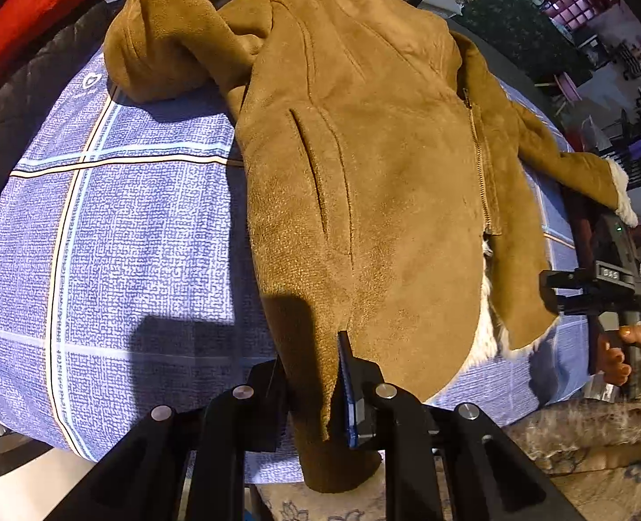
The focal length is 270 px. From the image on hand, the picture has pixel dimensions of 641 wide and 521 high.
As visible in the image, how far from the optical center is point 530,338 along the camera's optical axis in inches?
9.38

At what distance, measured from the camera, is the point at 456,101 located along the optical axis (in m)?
0.29

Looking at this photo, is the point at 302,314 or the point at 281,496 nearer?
the point at 302,314

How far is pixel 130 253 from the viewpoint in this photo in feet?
0.56

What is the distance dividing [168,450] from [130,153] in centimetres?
22.8

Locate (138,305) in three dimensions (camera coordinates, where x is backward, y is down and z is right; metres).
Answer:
(-0.161, 0.031, -0.129)

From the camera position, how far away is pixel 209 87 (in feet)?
0.71

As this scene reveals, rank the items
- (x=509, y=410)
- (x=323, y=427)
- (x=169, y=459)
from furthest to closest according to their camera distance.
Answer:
(x=509, y=410) → (x=323, y=427) → (x=169, y=459)

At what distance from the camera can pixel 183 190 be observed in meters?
0.19

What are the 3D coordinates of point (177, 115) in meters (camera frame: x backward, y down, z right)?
(-0.201, -0.135, -0.131)

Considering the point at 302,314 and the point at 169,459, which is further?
the point at 302,314

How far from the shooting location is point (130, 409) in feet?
0.45

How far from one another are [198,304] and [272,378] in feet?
0.37

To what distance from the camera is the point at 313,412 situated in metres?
0.10

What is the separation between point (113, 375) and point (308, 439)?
15.0 centimetres

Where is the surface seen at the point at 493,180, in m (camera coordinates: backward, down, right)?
(-0.267, -0.096, 0.205)

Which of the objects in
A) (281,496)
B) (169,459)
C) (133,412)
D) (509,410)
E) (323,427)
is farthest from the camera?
(509,410)

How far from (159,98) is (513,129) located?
0.45 meters

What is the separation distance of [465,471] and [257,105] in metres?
0.22

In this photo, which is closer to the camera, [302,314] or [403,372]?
[302,314]

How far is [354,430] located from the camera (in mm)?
67

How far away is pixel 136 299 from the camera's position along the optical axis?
0.532 feet

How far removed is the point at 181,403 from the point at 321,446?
0.12 m
